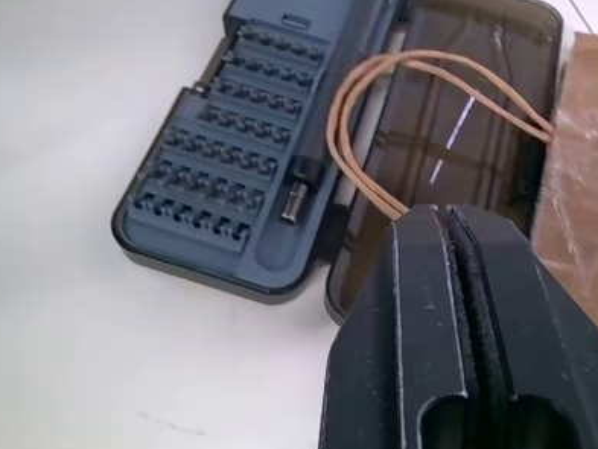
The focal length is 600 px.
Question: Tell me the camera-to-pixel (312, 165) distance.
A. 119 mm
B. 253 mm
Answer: B

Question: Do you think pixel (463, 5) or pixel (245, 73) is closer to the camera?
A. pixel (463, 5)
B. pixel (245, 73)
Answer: B

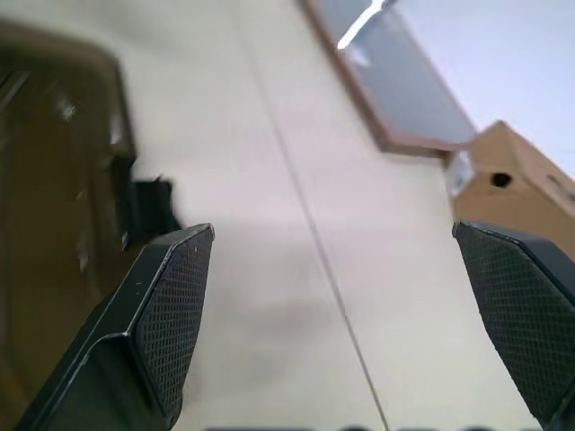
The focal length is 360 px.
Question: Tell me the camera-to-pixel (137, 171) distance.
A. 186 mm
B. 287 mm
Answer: A

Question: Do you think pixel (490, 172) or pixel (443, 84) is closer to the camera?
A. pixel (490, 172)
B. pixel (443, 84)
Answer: A

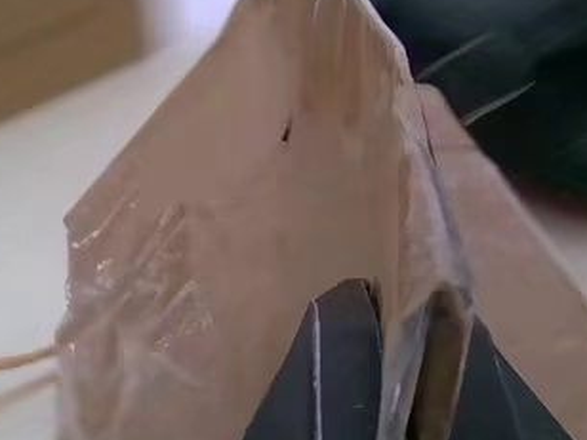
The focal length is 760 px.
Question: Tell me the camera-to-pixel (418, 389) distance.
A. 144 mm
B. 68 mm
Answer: B

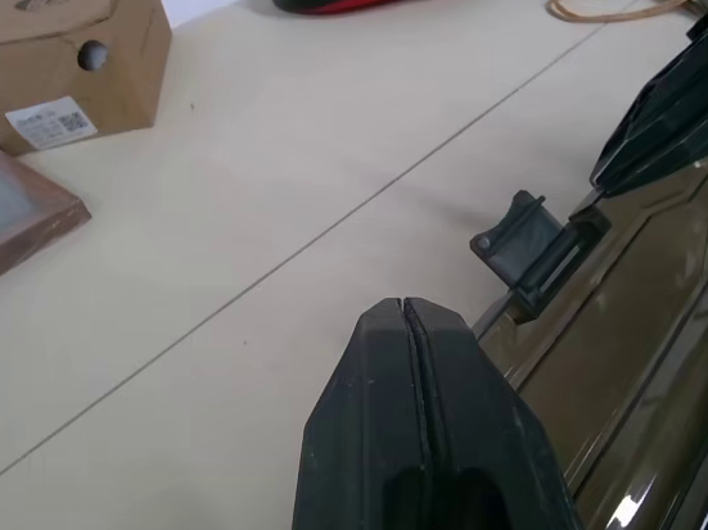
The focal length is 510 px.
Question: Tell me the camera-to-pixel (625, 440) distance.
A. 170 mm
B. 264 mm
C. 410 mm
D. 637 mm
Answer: A

